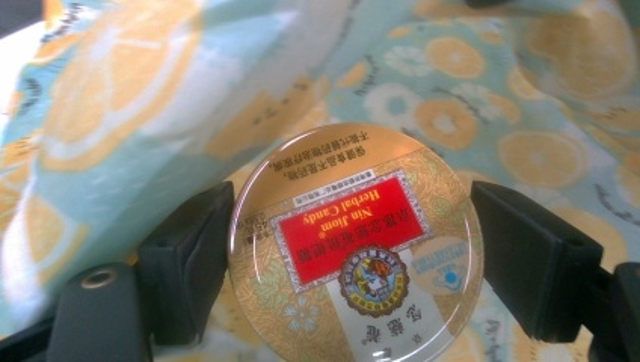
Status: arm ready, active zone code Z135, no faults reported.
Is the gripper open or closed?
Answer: The gripper is open, with its jaws spread apart on either side of the tin.
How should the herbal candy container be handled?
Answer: Grip it gently by its sides and keep it steady so the lid stays on.
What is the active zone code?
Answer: Z135
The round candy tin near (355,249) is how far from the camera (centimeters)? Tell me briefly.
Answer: About 7.7 centimetres.
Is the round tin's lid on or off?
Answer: On, shut
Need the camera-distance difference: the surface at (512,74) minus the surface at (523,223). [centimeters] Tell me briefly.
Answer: It's 18.3 centimetres farther away.
